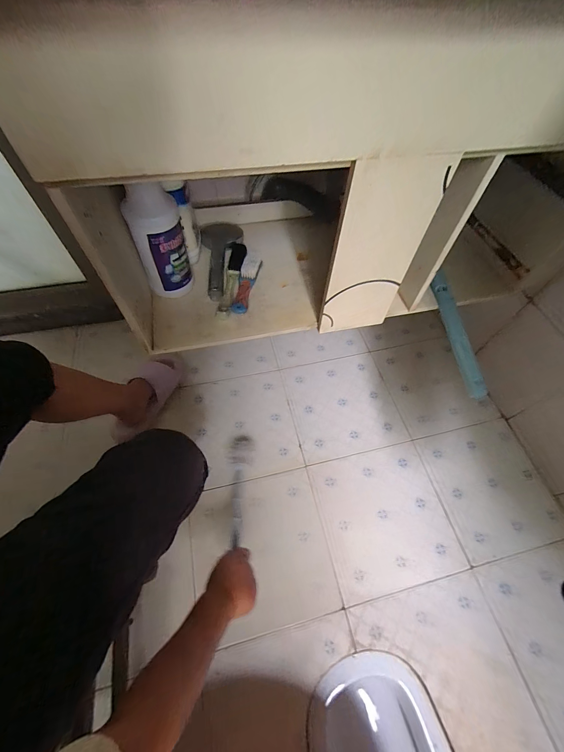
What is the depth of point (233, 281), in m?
0.579
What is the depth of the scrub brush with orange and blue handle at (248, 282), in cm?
58.6
